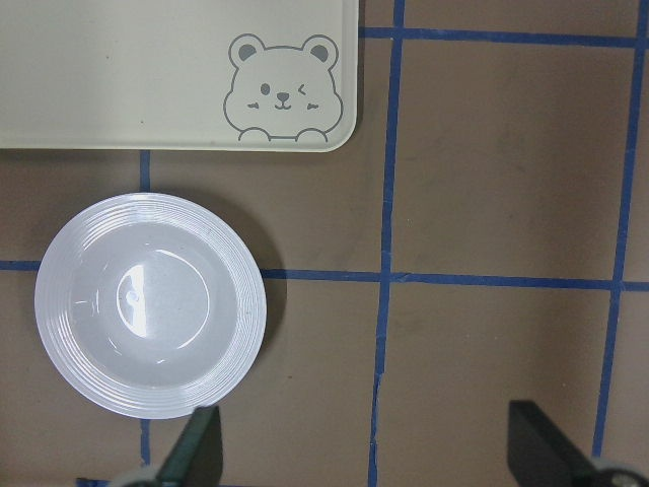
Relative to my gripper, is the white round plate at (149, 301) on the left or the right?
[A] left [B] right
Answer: A
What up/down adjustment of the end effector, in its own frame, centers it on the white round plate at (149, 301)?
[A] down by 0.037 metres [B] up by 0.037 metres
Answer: A
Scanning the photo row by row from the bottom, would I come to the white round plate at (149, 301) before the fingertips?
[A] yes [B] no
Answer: B
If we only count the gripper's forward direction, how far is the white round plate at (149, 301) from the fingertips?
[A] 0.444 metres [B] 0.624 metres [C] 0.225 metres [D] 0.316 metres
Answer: D
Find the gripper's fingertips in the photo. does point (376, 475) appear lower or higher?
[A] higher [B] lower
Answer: B
